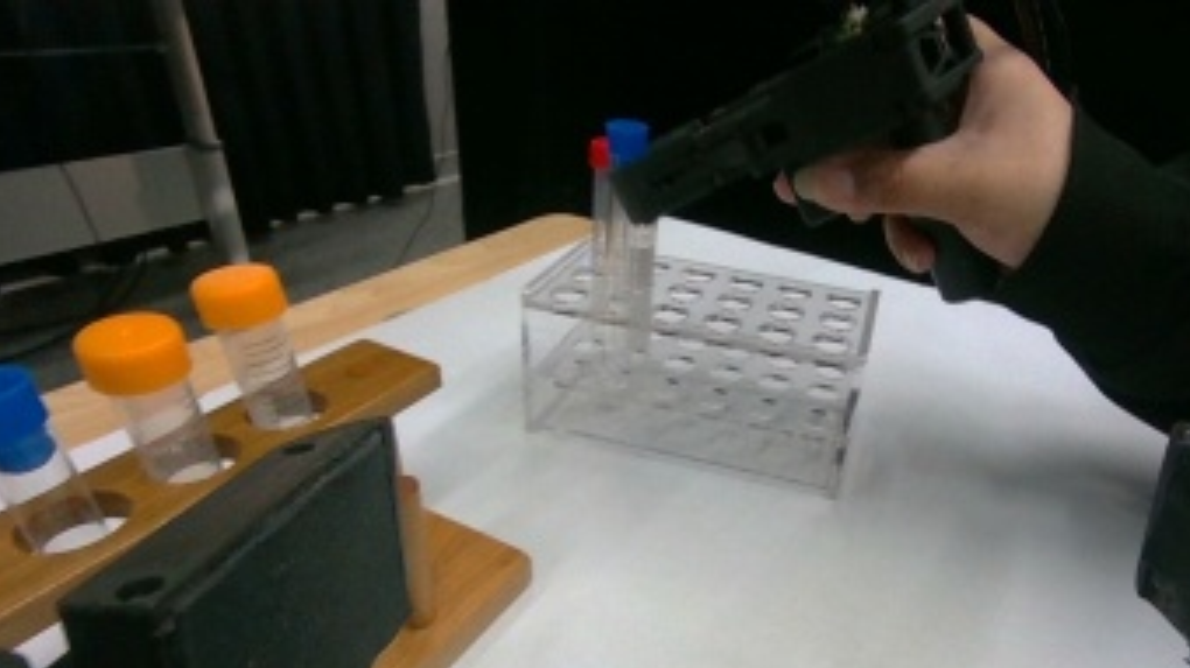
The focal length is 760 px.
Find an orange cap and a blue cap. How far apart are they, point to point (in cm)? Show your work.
Orange cap: pixel (131, 351), depth: about 16.9 cm
Blue cap: pixel (1, 410), depth: about 15.7 cm
Difference across the image: about 2.2 cm
Depth difference = 16.9 - 15.7 = 1.2 cm
Straight-line distance = sqrt(difference across the image^2 + depth difference^2) = sqrt(2.2^2 + 1.2^2) = 2.5 cm
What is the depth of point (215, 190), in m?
1.530
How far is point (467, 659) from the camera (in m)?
0.257
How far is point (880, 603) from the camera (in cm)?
29.4
